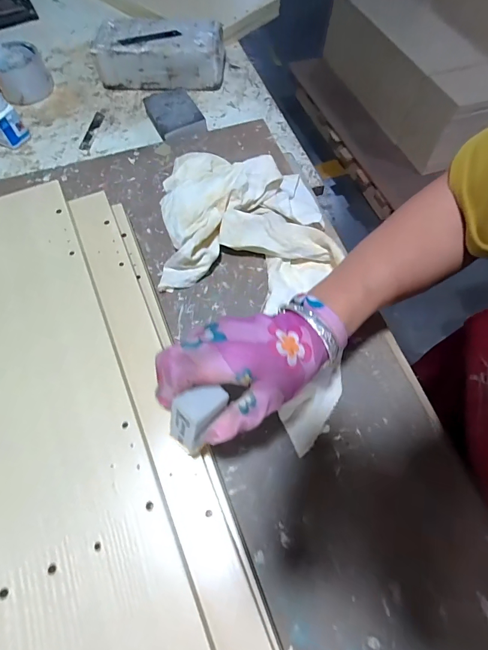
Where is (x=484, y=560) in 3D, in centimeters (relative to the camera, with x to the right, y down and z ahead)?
(20.0, 19.6, 30.0)

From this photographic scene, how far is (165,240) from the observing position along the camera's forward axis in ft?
1.50

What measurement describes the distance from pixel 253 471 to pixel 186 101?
56.1cm

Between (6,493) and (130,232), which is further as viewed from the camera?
(130,232)

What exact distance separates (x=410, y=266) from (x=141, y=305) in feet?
0.83

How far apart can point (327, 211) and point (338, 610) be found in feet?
5.35

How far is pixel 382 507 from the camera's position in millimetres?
317

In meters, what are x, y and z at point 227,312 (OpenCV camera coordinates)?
(-0.019, -0.014, 0.409)

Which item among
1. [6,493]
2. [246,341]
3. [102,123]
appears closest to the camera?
[246,341]

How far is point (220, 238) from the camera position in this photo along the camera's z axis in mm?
427

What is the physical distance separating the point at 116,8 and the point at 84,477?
99.2cm

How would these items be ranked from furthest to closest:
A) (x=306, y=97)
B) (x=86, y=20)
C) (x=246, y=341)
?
(x=306, y=97) → (x=86, y=20) → (x=246, y=341)

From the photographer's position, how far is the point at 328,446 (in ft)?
1.12

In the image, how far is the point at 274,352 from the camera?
0.25 meters

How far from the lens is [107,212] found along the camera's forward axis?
42.2cm

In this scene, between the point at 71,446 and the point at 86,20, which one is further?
the point at 86,20

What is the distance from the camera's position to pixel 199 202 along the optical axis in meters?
0.44

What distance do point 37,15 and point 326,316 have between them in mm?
978

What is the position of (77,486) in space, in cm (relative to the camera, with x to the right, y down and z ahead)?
(-12.7, 12.3, 27.4)

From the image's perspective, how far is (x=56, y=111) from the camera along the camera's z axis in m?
0.62

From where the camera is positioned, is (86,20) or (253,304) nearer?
(253,304)

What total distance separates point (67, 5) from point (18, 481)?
3.286 ft

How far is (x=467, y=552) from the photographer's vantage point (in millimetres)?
303
